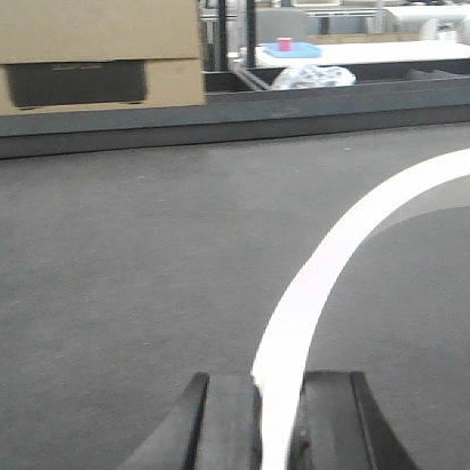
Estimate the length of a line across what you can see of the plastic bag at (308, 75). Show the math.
Physical span ~ 26.6 cm
Edge pixels: (276, 78), (353, 73)
Span in the image = sqrt((353 - 276)**2 + (78 - 73)**2) = 77 px
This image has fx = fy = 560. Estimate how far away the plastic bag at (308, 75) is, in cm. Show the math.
Depth = focal length * physical span / span in the image = 560 * 26.6 / 77 = 193.5 cm
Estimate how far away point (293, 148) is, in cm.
107.9
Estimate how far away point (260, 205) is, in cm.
83.9
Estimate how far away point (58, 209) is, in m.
0.82
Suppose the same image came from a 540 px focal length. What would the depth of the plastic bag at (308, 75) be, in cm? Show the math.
Depth = focal length * physical span / span in the image = 540 * 26.6 / 77 = 186.5 cm
